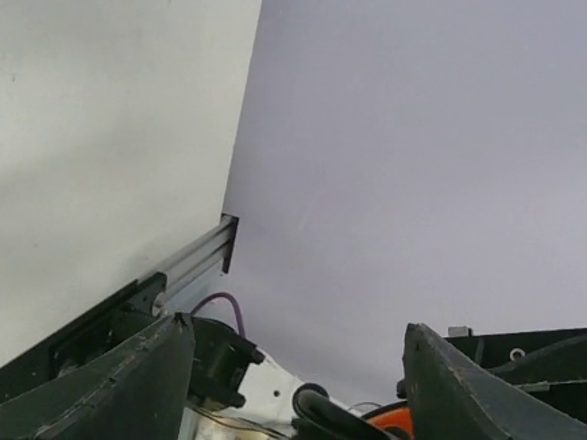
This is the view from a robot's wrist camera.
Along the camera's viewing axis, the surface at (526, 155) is 73.5 cm out.
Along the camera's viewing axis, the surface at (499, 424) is 7.8 cm out.
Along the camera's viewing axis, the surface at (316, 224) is 84.0 cm out.
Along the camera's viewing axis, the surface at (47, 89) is 41.4 cm out.
